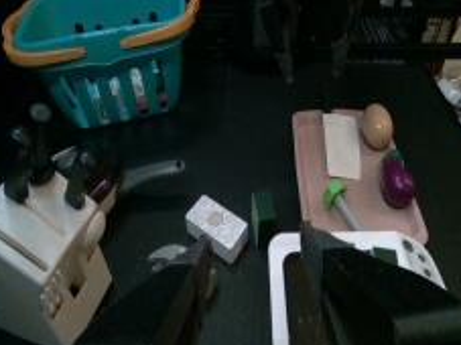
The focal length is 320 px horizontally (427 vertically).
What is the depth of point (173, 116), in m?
0.519
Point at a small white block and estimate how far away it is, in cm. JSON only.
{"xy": [226, 232], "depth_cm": 35.6}
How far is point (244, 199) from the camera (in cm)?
41.5
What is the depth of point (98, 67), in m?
0.443
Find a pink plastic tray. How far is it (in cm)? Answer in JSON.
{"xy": [364, 197], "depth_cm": 40.7}
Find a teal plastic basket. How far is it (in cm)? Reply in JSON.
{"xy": [108, 51], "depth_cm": 42.9}
